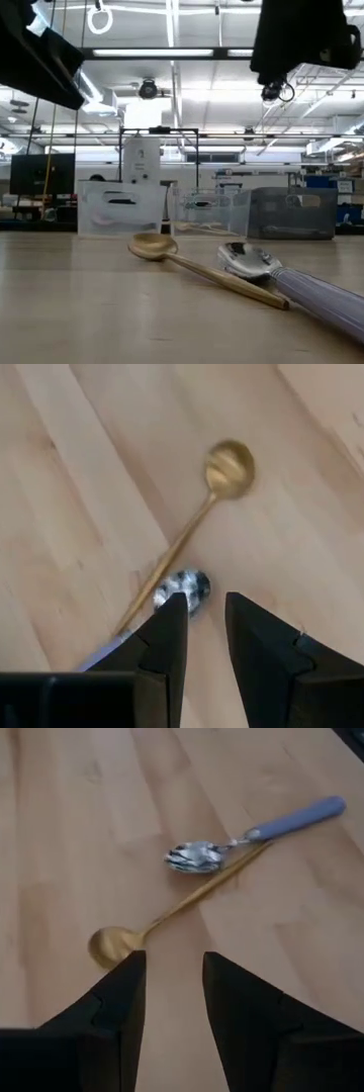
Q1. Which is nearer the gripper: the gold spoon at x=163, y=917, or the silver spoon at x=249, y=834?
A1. The gold spoon.

